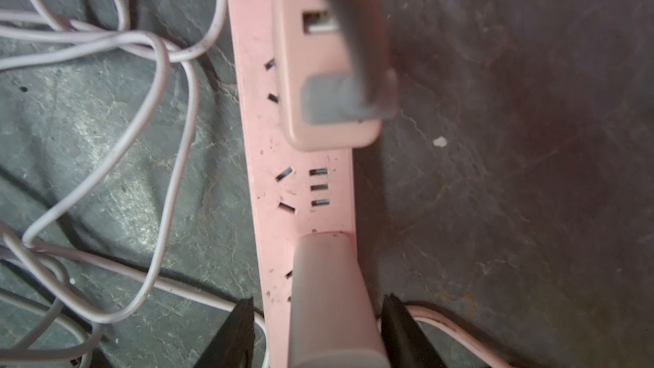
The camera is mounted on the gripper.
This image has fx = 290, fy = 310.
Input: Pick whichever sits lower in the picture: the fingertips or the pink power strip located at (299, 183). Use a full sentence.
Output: In the picture, the fingertips appear lower than the pink power strip located at (299, 183).
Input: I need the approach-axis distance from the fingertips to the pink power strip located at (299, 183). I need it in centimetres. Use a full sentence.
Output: Projected onto the approach axis, the distance from the fingertips to the pink power strip located at (299, 183) comes to 4.1 centimeters.
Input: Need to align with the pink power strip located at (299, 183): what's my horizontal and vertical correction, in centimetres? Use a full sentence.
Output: Before approaching the pink power strip located at (299, 183), the arm must first move 0.7 centimeters left and 2.3 centimeters up.
